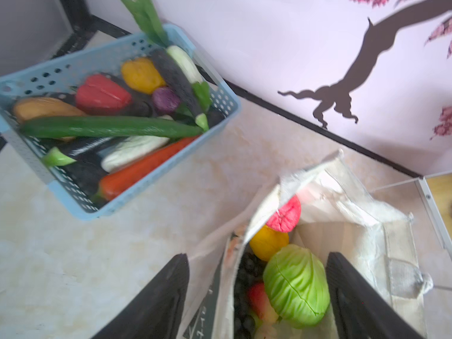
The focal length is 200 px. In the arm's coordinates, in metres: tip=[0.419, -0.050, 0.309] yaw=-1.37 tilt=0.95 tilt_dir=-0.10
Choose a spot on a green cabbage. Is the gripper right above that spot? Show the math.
Green cabbage: pixel (295, 273)
Where the gripper would land: (189, 254)
Gap right in the image ≈ 0.124 m
Gap up in the image ≈ -0.021 m
Image right, in the arm's axes = (cos(yaw), sin(yaw)) = (cos(-1.37), sin(-1.37)) = (0.199, -0.980)
Image up, in the arm's axes = (-sin(yaw), cos(yaw)) = (0.980, 0.199)
Move = gap right × image right + gap up × image up = 0.124 × (0.199, -0.980) + (-0.021) × (0.980, 0.199) = (0.004, -0.126) m
Goal = tip + move = (0.419, -0.050) + (0.004, -0.126) = (0.423, -0.176) m
Distance to move = √(0.004² + (-0.126)²) = 0.126 m
Lined up (within 0.02 m)? 0.126 ≥ 0.02, so no
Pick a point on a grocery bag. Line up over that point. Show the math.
Grocery bag: pixel (346, 209)
Where the gripper would land: (189, 254)
Gap right in the image ≈ 0.160 m
Gap up in the image ≈ 0.047 m
Image right, in the arm's axes = (cos(yaw), sin(yaw)) = (cos(-1.37), sin(-1.37)) = (0.199, -0.980)
Image up, in the arm's axes = (-sin(yaw), cos(yaw)) = (0.980, 0.199)
Move = gap right × image right + gap up × image up = 0.160 × (0.199, -0.980) + 0.047 × (0.980, 0.199) = (0.078, -0.147) m
Goal = tip + move = (0.419, -0.050) + (0.078, -0.147) = (0.497, -0.197) m
Distance to move = √(0.078² + (-0.147)²) = 0.166 m
Lined up before moving (within 0.02 m)? 0.166 ≥ 0.02, so no
